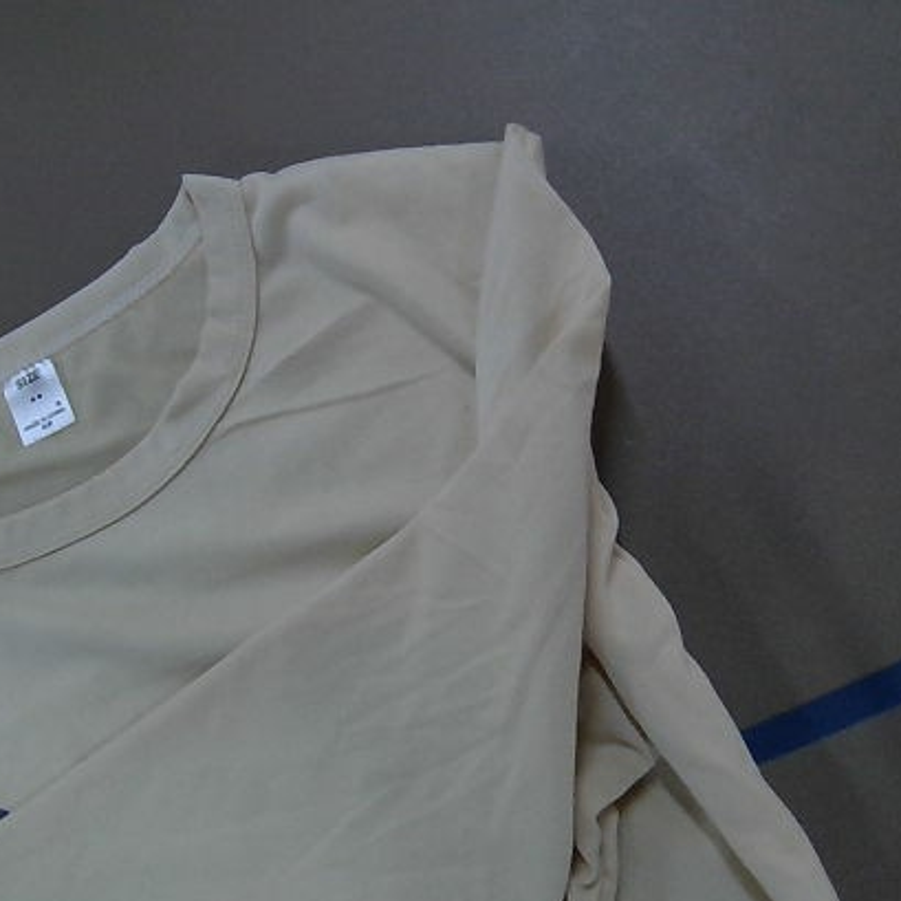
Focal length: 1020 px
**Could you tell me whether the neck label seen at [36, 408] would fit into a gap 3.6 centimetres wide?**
Yes

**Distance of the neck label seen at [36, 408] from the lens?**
The neck label seen at [36, 408] is at a depth of 35.2 centimetres.

